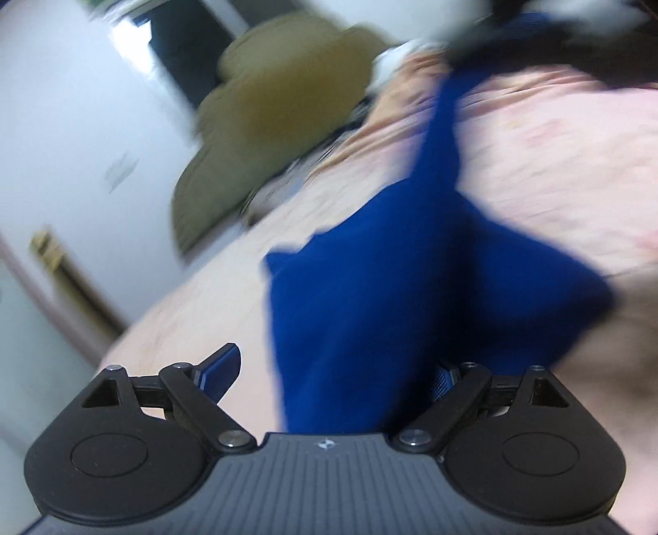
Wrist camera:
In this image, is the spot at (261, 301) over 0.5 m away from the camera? Nope.
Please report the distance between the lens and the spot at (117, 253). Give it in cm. Around 121.3 cm.
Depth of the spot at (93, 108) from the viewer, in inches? Around 40.3 in.
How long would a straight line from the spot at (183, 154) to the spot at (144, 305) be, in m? Around 0.751 m.
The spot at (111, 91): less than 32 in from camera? Nope.
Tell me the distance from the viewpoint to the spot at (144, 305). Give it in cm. Around 131.1 cm.
